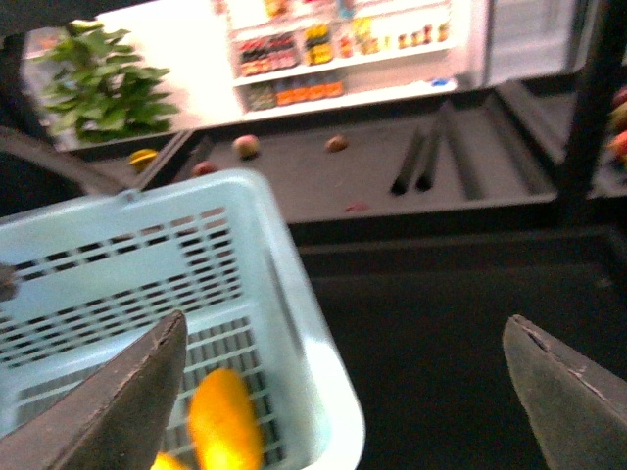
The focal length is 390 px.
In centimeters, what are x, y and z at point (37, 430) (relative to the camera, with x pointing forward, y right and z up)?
(6.1, -4.4, -3.0)

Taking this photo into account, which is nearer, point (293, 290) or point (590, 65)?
point (293, 290)

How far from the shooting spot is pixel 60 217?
1.175ft

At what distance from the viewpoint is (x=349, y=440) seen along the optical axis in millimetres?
222

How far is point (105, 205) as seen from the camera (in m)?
0.36

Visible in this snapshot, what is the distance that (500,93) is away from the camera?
1.24 meters

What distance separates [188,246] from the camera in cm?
41.6

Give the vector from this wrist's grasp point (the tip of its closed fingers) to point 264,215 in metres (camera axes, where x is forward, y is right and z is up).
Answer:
(0.256, -0.053, 0.044)

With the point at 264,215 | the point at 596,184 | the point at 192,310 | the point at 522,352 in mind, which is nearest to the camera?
the point at 522,352

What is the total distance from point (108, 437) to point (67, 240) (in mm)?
367

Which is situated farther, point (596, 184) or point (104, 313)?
point (596, 184)

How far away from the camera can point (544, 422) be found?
0.277 feet

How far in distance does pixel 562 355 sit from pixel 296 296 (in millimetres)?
220

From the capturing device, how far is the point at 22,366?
1.481ft

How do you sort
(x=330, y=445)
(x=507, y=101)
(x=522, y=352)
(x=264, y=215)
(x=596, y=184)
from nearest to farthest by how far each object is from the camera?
(x=522, y=352) < (x=330, y=445) < (x=264, y=215) < (x=596, y=184) < (x=507, y=101)

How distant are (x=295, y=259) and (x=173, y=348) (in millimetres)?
229

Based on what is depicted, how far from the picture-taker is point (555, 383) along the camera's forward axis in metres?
0.08

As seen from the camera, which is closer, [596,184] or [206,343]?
[206,343]

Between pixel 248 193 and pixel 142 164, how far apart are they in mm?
1232

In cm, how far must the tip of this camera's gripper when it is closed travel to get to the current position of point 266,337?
38.2

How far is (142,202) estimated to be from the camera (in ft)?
1.22

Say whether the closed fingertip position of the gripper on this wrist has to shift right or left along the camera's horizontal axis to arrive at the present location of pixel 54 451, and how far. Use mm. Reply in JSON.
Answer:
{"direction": "left", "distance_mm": 46}

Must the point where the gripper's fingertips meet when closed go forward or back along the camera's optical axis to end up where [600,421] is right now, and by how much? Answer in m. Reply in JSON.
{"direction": "back", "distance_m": 0.030}

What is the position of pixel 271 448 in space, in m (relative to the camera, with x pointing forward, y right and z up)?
(0.394, -0.042, -0.213)

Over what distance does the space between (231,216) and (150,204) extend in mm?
80

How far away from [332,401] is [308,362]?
0.03m

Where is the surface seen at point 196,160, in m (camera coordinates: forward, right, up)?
(1.401, -0.421, 0.287)
